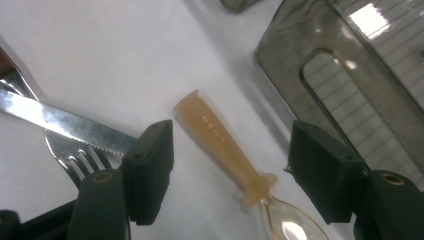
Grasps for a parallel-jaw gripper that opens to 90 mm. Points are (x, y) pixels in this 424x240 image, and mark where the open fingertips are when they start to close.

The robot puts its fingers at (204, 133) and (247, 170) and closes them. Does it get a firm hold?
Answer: No

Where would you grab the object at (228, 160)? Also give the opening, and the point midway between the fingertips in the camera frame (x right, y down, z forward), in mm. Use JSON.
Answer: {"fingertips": [[203, 169], [247, 134]], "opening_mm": 38, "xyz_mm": [10, 21, 145]}

